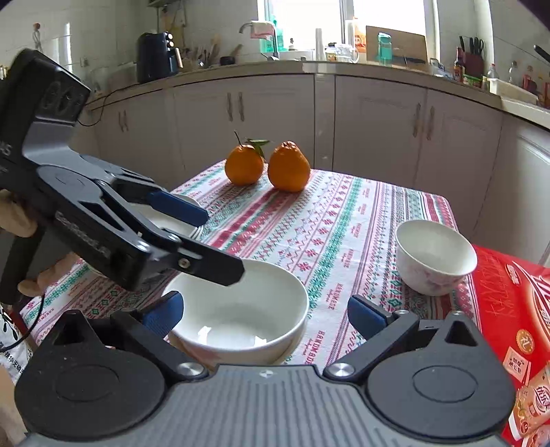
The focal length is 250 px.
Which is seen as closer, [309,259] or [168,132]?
[309,259]

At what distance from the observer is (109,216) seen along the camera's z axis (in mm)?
96

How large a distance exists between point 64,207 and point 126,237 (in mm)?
34

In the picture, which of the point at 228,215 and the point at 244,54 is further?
the point at 244,54

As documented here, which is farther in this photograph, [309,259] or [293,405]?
[309,259]

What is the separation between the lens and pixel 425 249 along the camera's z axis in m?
0.294

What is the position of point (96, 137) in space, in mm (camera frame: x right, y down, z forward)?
(-1283, -747, 1514)

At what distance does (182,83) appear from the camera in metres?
1.089

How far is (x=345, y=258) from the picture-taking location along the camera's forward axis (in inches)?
12.82

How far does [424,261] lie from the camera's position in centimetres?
29.6

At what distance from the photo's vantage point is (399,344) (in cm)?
7.1

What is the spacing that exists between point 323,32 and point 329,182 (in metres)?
1.190

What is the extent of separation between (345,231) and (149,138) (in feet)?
4.712

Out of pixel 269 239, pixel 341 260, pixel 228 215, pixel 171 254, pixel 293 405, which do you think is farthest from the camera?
pixel 228 215

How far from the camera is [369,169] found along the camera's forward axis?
1034 millimetres

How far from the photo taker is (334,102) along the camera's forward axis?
0.929m

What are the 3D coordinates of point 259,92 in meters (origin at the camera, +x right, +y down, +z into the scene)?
(-0.031, -0.640, 1.018)

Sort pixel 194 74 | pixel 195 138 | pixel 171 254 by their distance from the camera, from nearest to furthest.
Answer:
pixel 171 254
pixel 194 74
pixel 195 138

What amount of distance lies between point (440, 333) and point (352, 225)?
331mm

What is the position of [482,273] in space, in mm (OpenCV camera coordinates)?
(331, 57, 284)

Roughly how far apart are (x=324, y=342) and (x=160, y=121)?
146.0cm

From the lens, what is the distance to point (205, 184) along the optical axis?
53.2 cm

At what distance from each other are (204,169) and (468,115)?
134.0 centimetres
